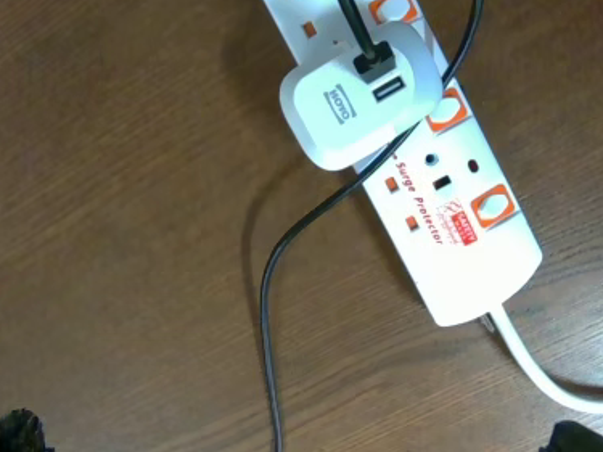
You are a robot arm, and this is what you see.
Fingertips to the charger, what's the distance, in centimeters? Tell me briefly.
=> About 17 centimetres from the charger.
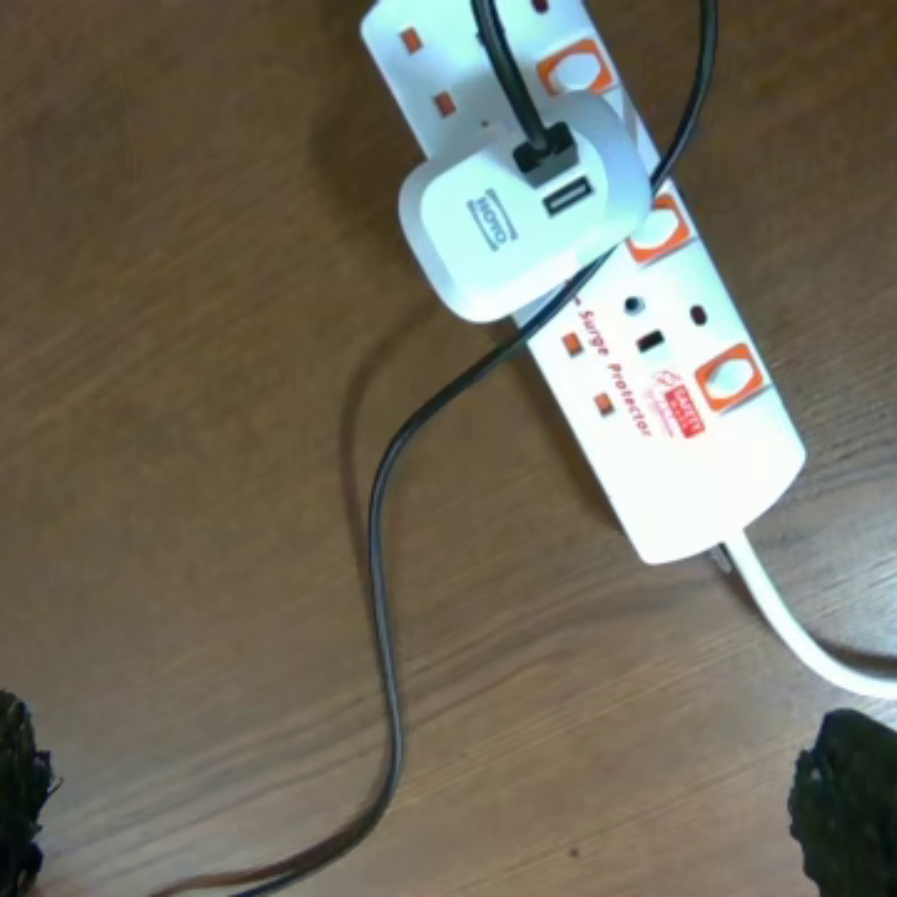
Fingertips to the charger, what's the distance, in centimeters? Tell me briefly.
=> About 17 centimetres from the charger.
